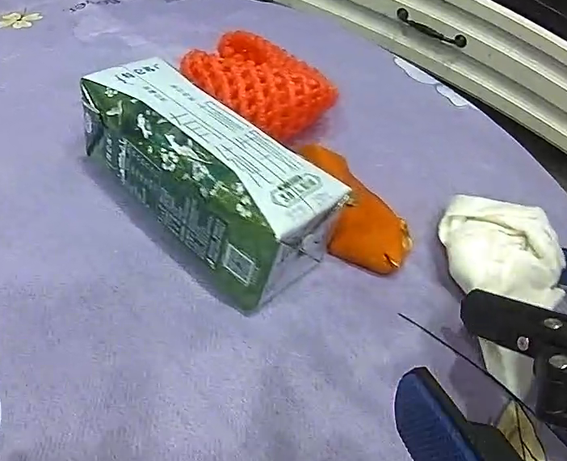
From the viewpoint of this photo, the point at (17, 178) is 20.9 cm away.
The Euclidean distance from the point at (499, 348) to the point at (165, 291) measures 13.8 cm.
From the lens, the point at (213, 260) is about 18.0 cm away.
